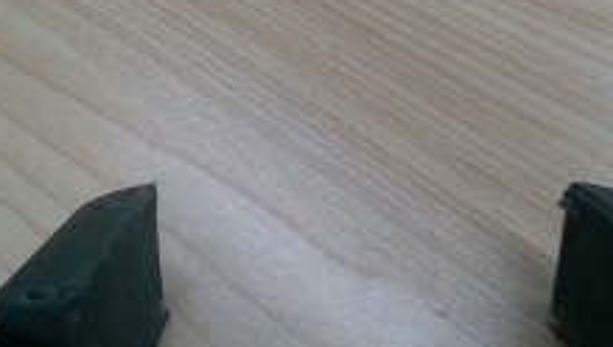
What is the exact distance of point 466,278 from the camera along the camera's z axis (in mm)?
107

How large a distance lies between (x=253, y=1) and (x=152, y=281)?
77 millimetres

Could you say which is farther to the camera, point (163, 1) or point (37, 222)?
point (163, 1)

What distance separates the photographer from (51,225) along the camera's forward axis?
4.44 inches

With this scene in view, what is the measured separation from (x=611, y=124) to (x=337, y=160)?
5.6cm

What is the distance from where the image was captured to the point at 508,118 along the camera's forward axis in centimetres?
12.4

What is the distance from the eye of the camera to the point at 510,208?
0.113 meters

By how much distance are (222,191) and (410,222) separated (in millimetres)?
36

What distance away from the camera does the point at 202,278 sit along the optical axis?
0.107 m

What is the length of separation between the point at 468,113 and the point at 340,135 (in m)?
0.027

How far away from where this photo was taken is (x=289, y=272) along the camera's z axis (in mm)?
108

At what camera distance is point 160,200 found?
0.378 feet

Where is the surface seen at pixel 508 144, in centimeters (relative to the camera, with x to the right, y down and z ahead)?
(4.0, -0.6, 12.1)

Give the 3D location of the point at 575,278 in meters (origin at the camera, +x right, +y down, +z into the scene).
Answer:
(0.038, 0.015, 0.086)

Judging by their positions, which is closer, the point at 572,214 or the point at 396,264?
the point at 572,214

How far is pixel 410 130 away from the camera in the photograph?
0.402ft

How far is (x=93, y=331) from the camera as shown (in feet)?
0.219

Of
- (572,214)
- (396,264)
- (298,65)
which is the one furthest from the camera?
(298,65)

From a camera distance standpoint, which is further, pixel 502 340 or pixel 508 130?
pixel 508 130

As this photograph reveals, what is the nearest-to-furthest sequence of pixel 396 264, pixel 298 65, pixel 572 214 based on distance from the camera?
1. pixel 572 214
2. pixel 396 264
3. pixel 298 65

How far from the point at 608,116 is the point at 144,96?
96 mm

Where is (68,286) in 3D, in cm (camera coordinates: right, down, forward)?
(-2.5, 1.2, 6.4)

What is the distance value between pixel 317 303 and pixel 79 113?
0.208 ft
